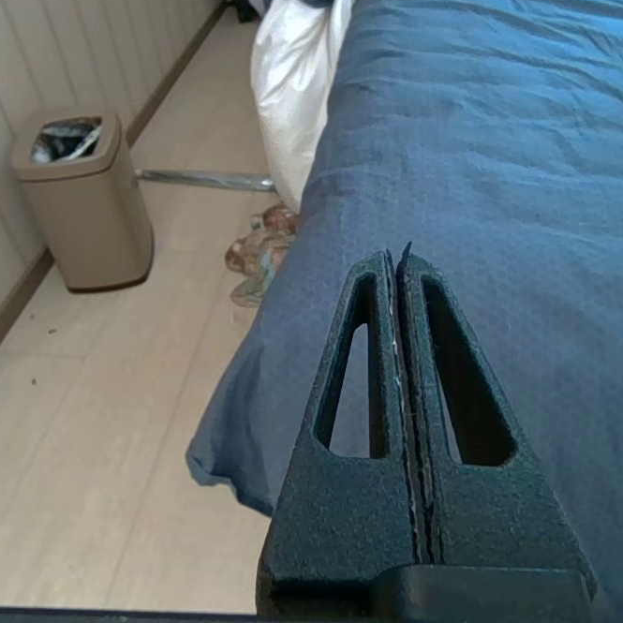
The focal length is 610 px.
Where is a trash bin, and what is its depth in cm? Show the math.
Position in the image: (82, 190)
Edges: (55, 110), (109, 288)
Size in the image = √((109 - 55)² + (288 - 110)²) = 186 px
Actual size ≈ 33.0 cm
Depth = focal length · actual size / size in the image = 610 · 33.0 / 186 = 108.2 cm
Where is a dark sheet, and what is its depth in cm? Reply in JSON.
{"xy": [578, 85], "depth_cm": 53.0}
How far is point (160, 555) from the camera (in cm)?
79.9
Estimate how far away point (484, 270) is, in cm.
37.3
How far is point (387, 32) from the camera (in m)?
0.63
